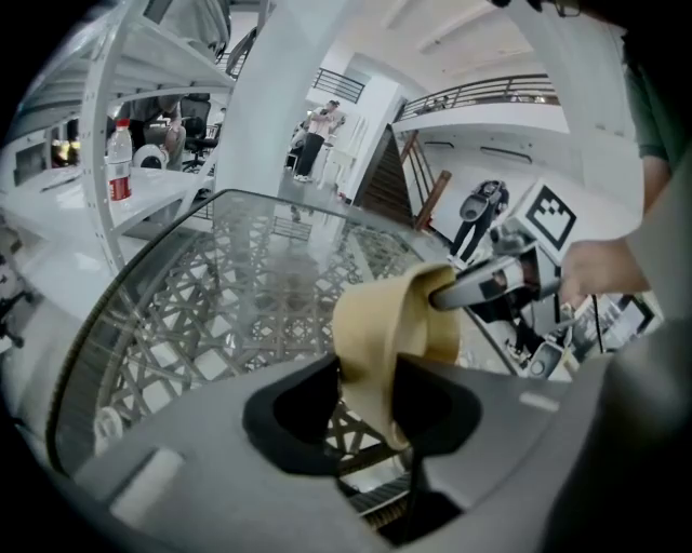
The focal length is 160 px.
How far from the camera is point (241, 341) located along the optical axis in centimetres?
13.6

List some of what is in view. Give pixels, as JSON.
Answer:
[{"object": "bottle", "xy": [119, 162]}]

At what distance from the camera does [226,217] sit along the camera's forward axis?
0.280 m

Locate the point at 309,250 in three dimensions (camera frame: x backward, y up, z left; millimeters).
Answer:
(-316, 52, 84)

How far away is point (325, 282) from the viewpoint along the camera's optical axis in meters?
0.261

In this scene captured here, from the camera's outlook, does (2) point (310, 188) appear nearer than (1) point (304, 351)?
No

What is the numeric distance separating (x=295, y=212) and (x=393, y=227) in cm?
217.4

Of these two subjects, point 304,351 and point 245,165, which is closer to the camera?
point 304,351

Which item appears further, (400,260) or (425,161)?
(425,161)

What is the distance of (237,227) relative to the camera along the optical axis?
27.3 centimetres

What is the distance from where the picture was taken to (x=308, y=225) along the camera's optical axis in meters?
0.402

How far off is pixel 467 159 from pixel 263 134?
449.0cm

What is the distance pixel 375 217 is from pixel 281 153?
6.788ft

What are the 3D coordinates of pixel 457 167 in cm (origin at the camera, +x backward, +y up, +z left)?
(-311.6, 261.7, -255.4)

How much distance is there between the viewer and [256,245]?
0.258 metres

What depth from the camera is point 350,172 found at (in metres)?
2.363

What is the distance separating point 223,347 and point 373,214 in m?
2.656

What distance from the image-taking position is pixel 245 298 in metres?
0.175
